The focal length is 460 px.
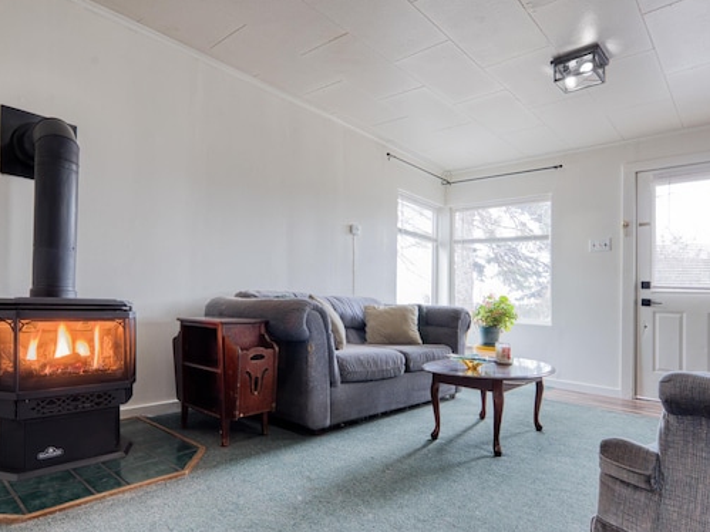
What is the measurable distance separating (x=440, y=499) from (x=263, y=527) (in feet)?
2.44

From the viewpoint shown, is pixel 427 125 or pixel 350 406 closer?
pixel 350 406

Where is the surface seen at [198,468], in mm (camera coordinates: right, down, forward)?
(-736, 951, 2096)

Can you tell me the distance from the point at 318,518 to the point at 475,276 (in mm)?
4417

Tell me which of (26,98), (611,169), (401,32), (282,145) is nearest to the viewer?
(26,98)

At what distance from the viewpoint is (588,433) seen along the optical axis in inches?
120

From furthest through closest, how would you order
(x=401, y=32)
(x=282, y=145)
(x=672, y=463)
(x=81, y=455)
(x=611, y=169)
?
(x=611, y=169) > (x=282, y=145) > (x=401, y=32) > (x=81, y=455) > (x=672, y=463)

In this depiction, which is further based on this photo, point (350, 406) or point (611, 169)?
point (611, 169)

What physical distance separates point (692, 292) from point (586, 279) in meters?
0.86

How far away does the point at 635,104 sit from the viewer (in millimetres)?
3913

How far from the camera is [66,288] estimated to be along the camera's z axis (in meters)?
2.15

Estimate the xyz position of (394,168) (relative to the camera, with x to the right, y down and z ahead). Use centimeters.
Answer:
(43, -108, 510)

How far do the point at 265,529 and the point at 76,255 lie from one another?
1.79 metres

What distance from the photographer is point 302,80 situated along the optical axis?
356 centimetres

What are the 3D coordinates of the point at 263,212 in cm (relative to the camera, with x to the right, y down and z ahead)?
(-73, -43, 363)

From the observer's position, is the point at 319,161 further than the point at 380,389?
Yes

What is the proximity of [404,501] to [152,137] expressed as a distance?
8.52 feet

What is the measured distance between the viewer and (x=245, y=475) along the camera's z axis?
80.7 inches

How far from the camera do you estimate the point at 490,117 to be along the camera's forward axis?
423cm

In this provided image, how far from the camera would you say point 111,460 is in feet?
6.88

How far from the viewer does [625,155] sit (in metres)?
4.72

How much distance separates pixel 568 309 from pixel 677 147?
1.81 m

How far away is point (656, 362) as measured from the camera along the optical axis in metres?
4.41
